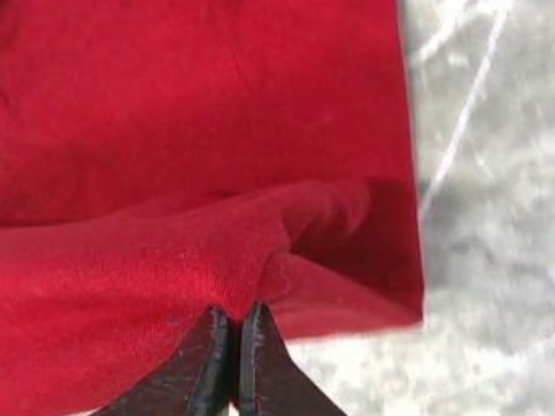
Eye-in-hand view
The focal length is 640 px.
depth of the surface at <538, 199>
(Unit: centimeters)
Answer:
28.7 centimeters
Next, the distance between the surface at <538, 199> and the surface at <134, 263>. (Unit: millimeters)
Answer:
198 millimeters
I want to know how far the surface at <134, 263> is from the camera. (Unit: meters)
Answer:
0.165 meters
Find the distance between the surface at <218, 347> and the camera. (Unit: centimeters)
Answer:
11.2 centimeters
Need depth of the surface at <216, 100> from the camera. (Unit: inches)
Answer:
12.1 inches
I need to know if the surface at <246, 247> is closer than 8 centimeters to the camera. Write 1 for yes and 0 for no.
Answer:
0
